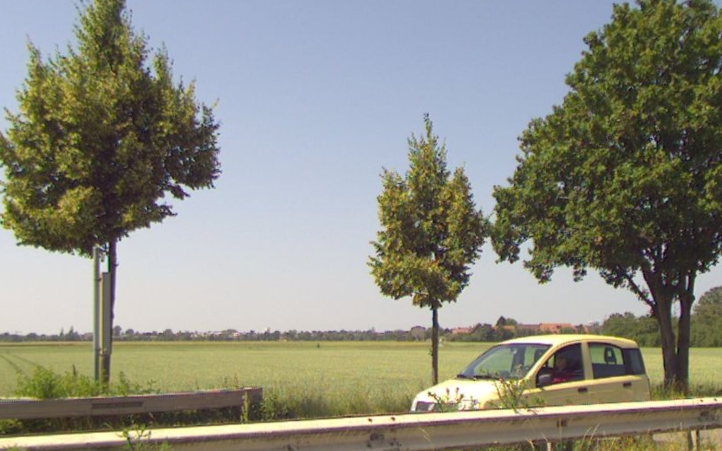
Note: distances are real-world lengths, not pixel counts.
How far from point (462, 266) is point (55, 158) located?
39.9ft

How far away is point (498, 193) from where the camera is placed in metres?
31.0

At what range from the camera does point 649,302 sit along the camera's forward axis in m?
30.8

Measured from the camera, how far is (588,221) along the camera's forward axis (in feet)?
88.1

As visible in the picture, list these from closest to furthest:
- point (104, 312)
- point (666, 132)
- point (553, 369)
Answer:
point (553, 369)
point (104, 312)
point (666, 132)

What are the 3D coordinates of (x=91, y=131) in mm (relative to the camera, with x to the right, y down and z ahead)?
(-6100, -2014, 19481)

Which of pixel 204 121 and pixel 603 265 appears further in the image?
pixel 603 265

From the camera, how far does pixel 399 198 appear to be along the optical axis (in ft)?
82.2

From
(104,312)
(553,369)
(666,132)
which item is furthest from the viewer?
(666,132)

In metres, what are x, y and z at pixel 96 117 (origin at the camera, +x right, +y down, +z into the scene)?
(-5.89, -2.29, 19.24)

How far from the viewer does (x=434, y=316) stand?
26292mm

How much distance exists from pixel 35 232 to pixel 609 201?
16765 millimetres

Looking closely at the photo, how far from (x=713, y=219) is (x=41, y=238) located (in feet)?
71.2

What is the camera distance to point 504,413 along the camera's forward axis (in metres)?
7.35

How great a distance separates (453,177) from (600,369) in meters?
14.6

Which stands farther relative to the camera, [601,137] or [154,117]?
[601,137]

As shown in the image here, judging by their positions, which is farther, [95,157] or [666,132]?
[666,132]

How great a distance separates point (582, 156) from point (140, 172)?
591 inches

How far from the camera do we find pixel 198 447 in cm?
591

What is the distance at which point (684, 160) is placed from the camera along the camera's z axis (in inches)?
1092

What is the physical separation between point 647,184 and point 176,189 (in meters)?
15.4

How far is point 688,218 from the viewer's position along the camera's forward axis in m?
28.1

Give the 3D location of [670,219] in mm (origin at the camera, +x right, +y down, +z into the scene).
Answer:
(10411, -153, 29108)
